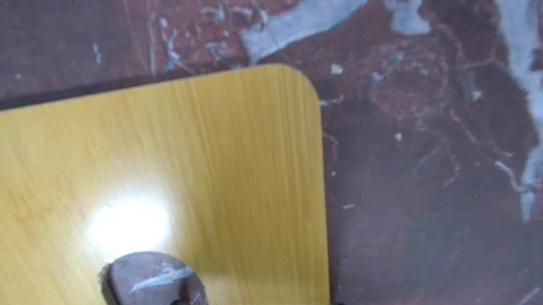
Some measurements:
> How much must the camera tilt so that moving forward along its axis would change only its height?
17°
